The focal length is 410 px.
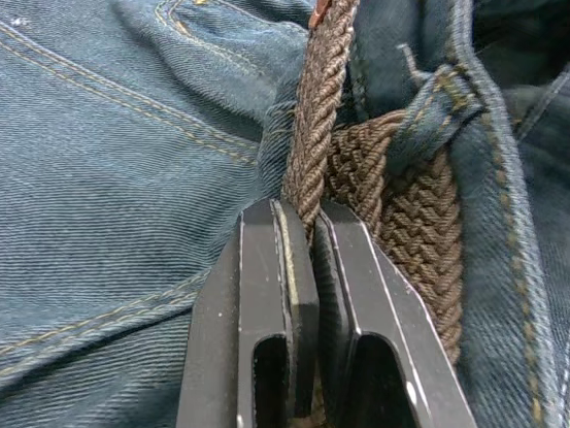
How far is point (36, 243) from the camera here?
0.393 feet

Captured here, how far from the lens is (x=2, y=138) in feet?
0.46

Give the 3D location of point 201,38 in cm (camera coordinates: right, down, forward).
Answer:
(-3.9, -8.1, 18.5)

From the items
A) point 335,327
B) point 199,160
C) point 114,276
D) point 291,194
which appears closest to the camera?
point 335,327

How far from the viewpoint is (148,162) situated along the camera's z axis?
5.71 inches

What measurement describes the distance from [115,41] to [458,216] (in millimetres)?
166

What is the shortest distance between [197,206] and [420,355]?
9.5cm

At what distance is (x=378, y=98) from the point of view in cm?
10.8

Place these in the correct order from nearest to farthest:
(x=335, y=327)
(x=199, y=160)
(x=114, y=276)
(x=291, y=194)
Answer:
(x=335, y=327), (x=291, y=194), (x=114, y=276), (x=199, y=160)

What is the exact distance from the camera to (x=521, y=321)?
0.08 m

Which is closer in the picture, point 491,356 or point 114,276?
point 491,356

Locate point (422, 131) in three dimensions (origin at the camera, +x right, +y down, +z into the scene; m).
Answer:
(0.031, -0.019, 0.094)

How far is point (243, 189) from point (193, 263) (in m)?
0.04

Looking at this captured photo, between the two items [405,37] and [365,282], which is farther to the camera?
[405,37]

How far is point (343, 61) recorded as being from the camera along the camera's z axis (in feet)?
0.27

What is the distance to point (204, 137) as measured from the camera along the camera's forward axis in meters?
0.16

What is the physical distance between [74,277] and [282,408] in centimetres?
8.0

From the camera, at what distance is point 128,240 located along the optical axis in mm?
123

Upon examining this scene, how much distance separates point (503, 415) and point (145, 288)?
9.0 centimetres

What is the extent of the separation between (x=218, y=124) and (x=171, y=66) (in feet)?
0.13

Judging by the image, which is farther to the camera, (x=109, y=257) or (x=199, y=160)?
(x=199, y=160)

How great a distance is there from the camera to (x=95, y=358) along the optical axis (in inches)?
3.94

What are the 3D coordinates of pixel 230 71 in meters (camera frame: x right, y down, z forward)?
(-0.024, -0.062, 0.176)
